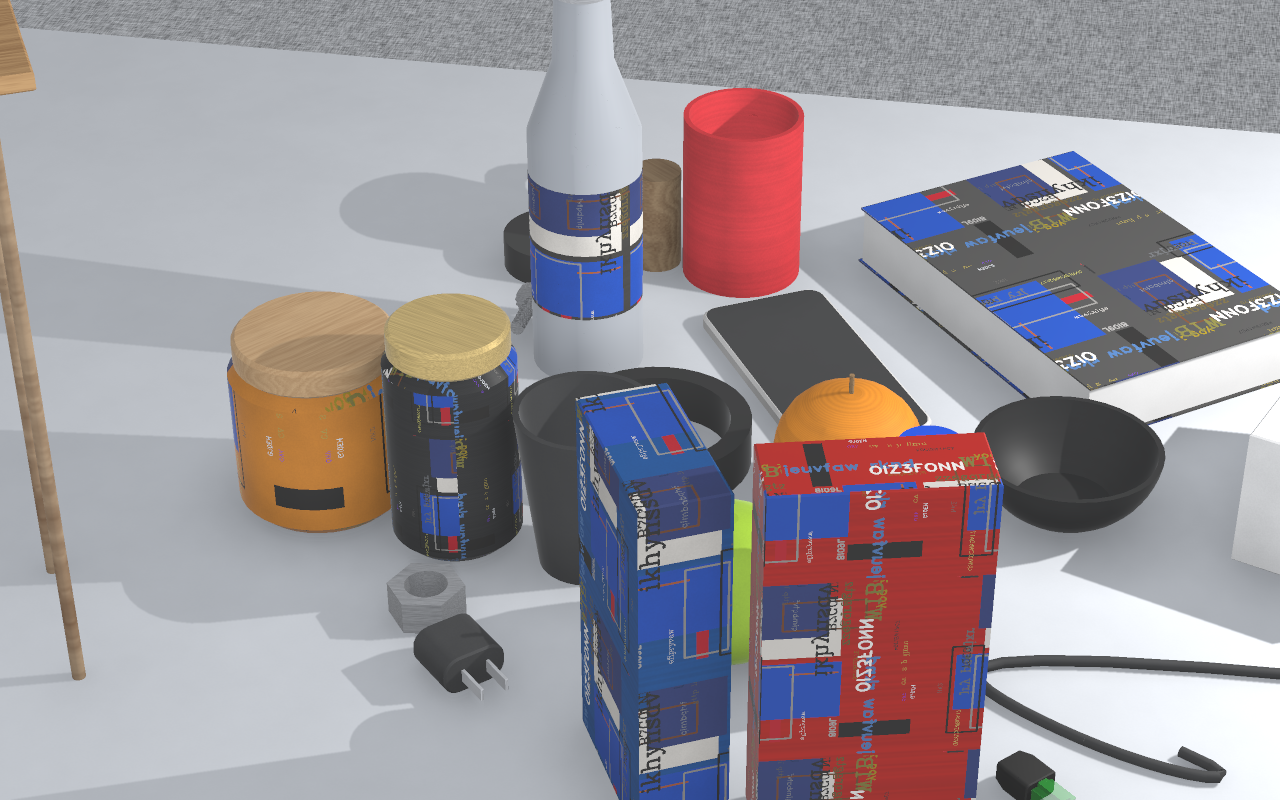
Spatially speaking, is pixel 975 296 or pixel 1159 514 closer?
pixel 1159 514

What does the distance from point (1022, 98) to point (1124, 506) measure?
2.43 meters

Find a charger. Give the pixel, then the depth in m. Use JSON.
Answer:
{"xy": [460, 654], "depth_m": 1.127}

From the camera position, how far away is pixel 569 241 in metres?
1.31

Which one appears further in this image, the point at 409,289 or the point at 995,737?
the point at 409,289

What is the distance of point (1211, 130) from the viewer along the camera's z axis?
160.1cm

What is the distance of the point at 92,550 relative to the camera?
1.23 m

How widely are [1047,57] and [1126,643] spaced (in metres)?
2.62

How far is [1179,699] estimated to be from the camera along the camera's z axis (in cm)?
112.9

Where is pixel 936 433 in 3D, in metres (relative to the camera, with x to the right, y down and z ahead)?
(0.129, 0.015, 1.090)

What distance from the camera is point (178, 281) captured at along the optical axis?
1.45 m

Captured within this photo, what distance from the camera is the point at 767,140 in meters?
1.38

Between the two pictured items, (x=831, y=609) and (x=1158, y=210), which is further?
(x=1158, y=210)

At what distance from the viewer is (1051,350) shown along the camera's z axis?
4.307 feet

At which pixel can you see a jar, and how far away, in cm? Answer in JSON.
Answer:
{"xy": [310, 411], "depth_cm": 119.4}

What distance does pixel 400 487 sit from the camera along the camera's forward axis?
1.20 m

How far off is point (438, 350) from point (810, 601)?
261 millimetres

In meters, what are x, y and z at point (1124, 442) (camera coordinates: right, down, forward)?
(0.243, 0.021, 1.262)

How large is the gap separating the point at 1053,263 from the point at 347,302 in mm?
402
